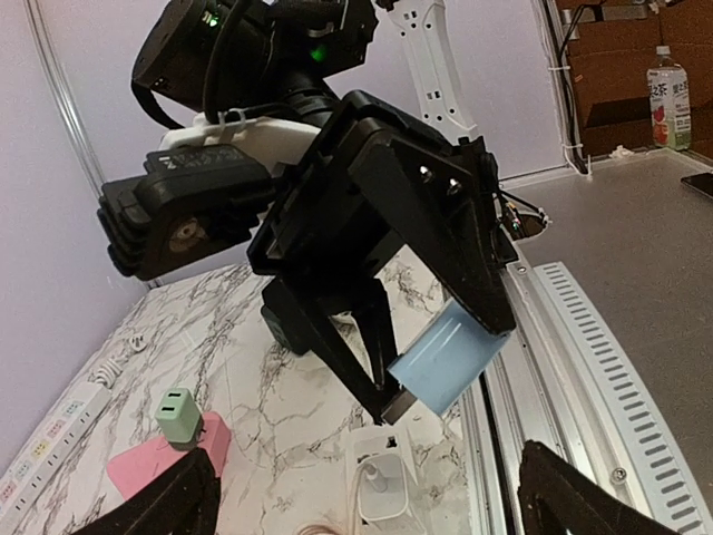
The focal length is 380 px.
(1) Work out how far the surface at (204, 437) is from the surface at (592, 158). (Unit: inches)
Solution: 32.0in.
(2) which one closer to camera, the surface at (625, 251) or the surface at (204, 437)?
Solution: The surface at (204, 437).
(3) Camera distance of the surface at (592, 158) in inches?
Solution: 25.8in.
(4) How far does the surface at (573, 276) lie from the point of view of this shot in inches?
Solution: 15.1in.
